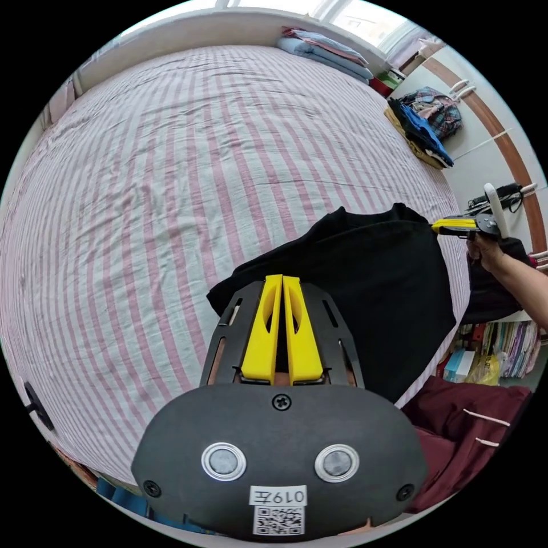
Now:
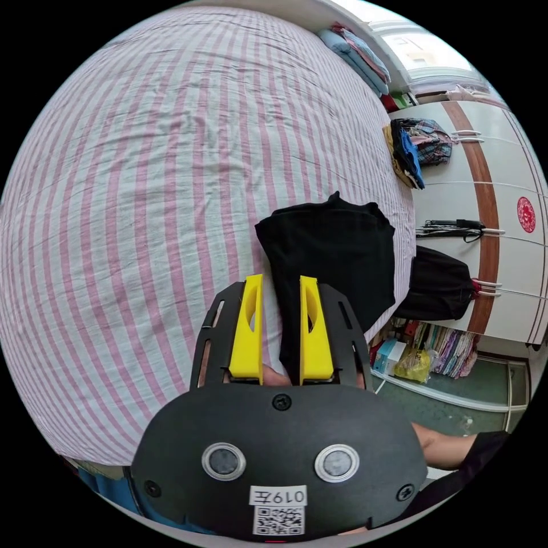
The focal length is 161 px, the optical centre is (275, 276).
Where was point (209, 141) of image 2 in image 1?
[156, 207]
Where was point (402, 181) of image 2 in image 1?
[428, 164]
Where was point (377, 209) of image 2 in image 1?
[406, 210]
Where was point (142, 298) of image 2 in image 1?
[126, 371]
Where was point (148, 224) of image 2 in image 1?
[117, 308]
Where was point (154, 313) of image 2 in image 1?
[138, 384]
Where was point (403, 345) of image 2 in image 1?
[472, 354]
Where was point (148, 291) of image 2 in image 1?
[129, 367]
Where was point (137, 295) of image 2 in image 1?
[122, 368]
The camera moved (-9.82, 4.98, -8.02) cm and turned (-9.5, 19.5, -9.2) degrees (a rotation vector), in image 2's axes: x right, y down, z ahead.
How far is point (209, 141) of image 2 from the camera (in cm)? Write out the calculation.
Match in image 1: (156, 207)
Lens distortion: too large to triangulate
Depth by eye ≈ 17.5 cm
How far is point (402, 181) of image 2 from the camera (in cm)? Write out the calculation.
Match in image 1: (428, 164)
Lens distortion: too large to triangulate
Depth by eye ≈ 68.2 cm
